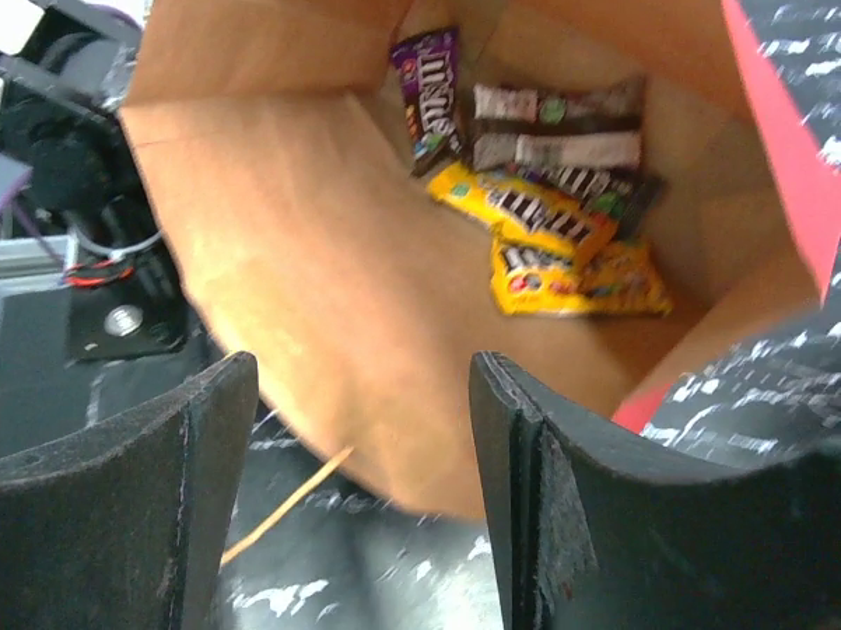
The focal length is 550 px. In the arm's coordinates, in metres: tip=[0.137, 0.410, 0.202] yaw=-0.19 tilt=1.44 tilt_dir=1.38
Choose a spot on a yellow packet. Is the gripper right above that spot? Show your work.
Yellow packet: pixel (531, 213)
Going straight down, the gripper lands at: (355, 474)
Gap right in the image ~ 0.116 m
Gap up in the image ~ 0.184 m
Image right, in the arm's axes = (cos(yaw), sin(yaw)) = (cos(-0.19), sin(-0.19)) = (0.982, -0.189)
Image up, in the arm's axes = (-sin(yaw), cos(yaw)) = (0.189, 0.982)
Move = gap right * image right + gap up * image up = 0.116 * (0.982, -0.189) + 0.184 * (0.189, 0.982) = (0.149, 0.159) m
Goal = tip + move = (0.137, 0.410) + (0.149, 0.159) = (0.286, 0.569) m
Distance to move = sqrt(0.149**2 + 0.159**2) = 0.218 m
Lined up (within 0.02 m)? 0.218 >= 0.02, so no
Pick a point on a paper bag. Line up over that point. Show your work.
Paper bag: pixel (323, 265)
Going straight down, the gripper lands at: (355, 474)
Gap right in the image ~ -0.021 m
Gap up in the image ~ 0.120 m
Image right, in the arm's axes = (cos(yaw), sin(yaw)) = (cos(-0.19), sin(-0.19)) = (0.982, -0.189)
Image up, in the arm's axes = (-sin(yaw), cos(yaw)) = (0.189, 0.982)
Move = gap right * image right + gap up * image up = -0.021 * (0.982, -0.189) + 0.120 * (0.189, 0.982) = (0.002, 0.122) m
Goal = tip + move = (0.137, 0.410) + (0.002, 0.122) = (0.139, 0.532) m
Distance to move = sqrt(0.002**2 + 0.122**2) = 0.122 m
Lined up before the move (within 0.02 m)? 0.122 >= 0.02, so no
